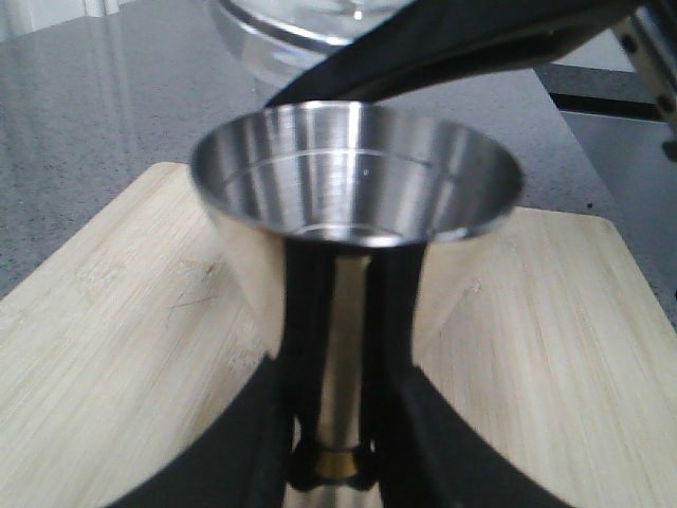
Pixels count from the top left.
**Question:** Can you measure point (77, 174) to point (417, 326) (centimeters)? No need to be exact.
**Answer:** 34 centimeters

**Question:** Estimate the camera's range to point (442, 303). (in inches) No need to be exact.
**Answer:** 3 inches

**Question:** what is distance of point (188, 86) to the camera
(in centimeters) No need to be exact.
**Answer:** 52 centimeters

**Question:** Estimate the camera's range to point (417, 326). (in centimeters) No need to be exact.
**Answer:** 7 centimeters

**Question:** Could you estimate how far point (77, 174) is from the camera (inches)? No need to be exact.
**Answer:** 14 inches

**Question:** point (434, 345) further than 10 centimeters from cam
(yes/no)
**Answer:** Yes

